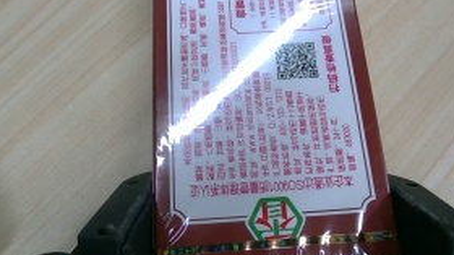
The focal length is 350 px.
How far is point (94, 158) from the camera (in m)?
0.117
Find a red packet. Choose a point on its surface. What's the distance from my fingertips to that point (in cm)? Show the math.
Where the fingertips would meet: pixel (266, 199), depth ≈ 11.4 cm
Red packet: pixel (273, 200), depth ≈ 8.2 cm
Forward = object depth − fingertip depth = 8.2 − 11.4 = -3.2 cm
Right of the fingertips ≈ -0.1 cm
Down from the fingertips ≈ -0.2 cm
Total distance = √(forward² + right² + down²) = √((-3.2)² + (-0.1)² + (-0.2)²) = 3.2 cm
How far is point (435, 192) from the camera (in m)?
0.113
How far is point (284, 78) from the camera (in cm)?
9.0
